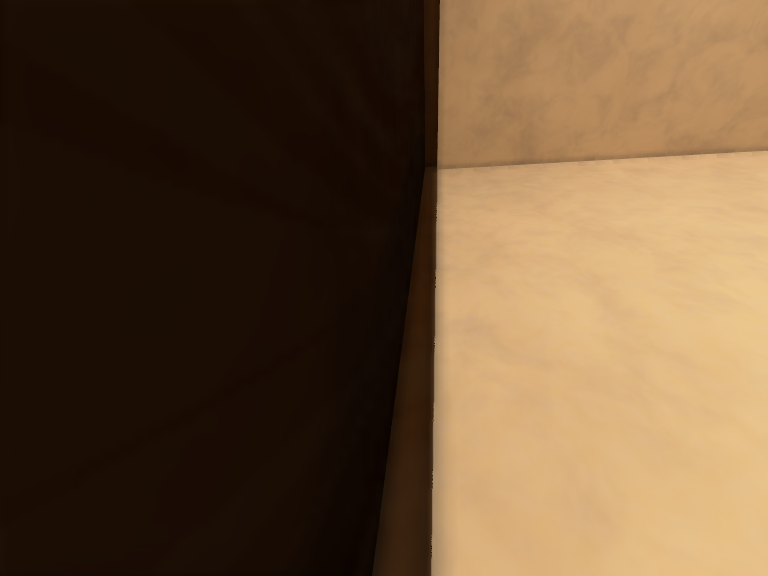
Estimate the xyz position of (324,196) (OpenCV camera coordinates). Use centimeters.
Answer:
(-4.3, -6.6, 20.7)

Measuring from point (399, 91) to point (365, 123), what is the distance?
364 mm

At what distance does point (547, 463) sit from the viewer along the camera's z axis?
1.581 feet

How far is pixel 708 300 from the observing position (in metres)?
0.739

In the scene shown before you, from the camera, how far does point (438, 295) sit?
2.820 feet

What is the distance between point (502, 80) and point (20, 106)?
199.7 centimetres

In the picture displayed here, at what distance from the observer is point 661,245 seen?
0.955 metres

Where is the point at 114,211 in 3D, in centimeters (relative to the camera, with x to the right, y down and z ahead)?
(-6.8, -1.9, 7.2)

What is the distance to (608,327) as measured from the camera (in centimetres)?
70.0

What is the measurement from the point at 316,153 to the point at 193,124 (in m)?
0.105

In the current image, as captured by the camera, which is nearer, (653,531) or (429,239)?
(653,531)

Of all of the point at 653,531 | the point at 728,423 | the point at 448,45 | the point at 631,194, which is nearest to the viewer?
the point at 653,531

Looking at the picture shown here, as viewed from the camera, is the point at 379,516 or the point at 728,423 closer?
the point at 379,516

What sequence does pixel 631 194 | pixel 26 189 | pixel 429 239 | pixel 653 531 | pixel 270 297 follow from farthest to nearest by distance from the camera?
pixel 631 194, pixel 429 239, pixel 653 531, pixel 270 297, pixel 26 189

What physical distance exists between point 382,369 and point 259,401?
13.03 inches

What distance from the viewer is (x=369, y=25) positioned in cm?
33.3

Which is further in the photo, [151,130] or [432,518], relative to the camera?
[432,518]

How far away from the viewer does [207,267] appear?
10.2 centimetres

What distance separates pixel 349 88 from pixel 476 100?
1.727 metres

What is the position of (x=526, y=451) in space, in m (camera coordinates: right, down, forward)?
(0.249, 0.286, 0.500)

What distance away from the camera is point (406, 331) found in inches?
29.72

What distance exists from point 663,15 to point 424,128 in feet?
3.847

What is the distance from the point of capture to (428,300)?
33.30 inches
